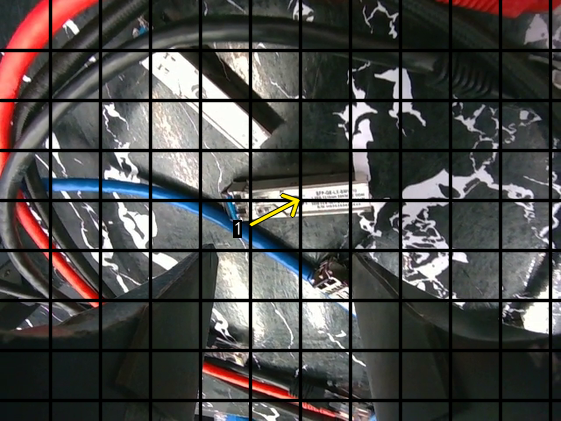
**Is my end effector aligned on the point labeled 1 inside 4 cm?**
Yep

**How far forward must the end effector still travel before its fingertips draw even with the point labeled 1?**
0.8 cm

